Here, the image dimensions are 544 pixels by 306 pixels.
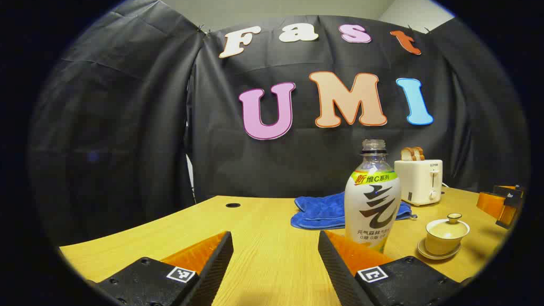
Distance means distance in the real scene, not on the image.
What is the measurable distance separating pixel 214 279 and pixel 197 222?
41.1cm

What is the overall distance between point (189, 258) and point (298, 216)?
0.39 m

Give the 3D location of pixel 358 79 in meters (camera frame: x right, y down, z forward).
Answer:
(0.471, -0.469, 0.770)

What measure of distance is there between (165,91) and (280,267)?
1.15m

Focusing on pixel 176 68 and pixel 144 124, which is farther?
pixel 176 68

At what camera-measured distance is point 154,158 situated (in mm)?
777

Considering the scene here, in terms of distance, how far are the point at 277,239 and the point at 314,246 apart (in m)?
0.08

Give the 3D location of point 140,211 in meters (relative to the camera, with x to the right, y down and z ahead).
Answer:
(-0.697, 0.336, 0.645)

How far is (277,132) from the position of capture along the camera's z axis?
890 millimetres

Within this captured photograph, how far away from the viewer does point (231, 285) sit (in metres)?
0.17

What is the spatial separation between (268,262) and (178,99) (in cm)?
112.6

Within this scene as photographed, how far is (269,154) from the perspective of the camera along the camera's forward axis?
35.27 inches

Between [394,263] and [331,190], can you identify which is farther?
[331,190]

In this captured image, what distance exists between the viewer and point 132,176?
25.58 inches

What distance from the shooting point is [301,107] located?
0.85 m

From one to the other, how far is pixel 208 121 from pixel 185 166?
35.0 centimetres

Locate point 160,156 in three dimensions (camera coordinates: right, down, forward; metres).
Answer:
(-0.635, 0.013, 0.815)

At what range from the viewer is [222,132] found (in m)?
0.97

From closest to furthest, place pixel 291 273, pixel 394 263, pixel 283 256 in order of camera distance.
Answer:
pixel 394 263
pixel 291 273
pixel 283 256

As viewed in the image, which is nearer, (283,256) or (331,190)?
(283,256)

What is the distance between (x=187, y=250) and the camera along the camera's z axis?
0.304ft

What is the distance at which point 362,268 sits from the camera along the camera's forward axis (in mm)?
68

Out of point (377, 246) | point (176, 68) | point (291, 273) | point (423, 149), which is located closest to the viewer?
point (377, 246)
